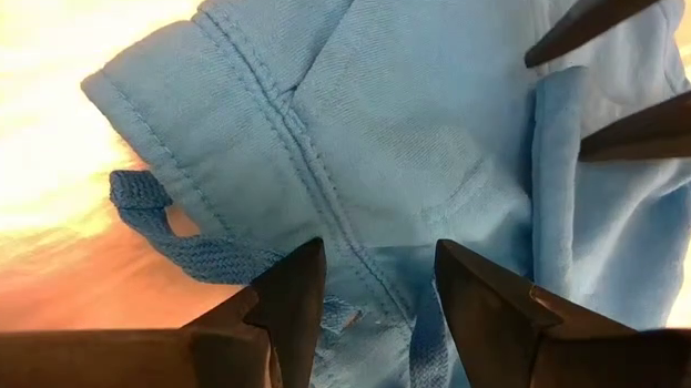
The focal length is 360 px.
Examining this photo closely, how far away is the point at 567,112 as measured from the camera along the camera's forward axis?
145 millimetres

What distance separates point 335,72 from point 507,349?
8.3 centimetres

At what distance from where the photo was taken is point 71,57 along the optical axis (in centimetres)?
8.2

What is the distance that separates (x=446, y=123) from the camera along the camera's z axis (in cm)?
12.8

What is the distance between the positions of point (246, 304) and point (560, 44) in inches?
5.29

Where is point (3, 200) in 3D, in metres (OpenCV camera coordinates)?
(-0.074, 0.001, 0.077)

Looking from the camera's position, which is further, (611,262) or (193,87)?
(611,262)

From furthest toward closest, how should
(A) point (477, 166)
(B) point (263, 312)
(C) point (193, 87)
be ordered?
(A) point (477, 166) → (C) point (193, 87) → (B) point (263, 312)

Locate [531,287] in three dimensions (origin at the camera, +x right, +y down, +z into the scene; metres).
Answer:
(0.038, 0.019, 0.073)

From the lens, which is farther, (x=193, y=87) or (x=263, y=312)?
(x=193, y=87)

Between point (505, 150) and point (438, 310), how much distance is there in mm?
69

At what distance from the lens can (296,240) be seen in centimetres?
10.3

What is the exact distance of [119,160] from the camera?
8.6cm

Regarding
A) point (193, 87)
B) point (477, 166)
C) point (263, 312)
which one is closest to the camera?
point (263, 312)

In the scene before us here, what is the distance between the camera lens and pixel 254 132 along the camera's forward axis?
0.308 ft

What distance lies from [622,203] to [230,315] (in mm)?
182

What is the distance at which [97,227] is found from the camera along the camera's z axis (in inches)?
3.39

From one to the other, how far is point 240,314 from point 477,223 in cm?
9.9

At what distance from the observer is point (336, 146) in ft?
0.341

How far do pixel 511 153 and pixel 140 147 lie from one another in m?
0.131

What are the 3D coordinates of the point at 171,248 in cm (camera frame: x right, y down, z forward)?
(-4.2, 1.3, 8.6)

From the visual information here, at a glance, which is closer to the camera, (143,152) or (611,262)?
(143,152)

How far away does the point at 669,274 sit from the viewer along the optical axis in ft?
0.654
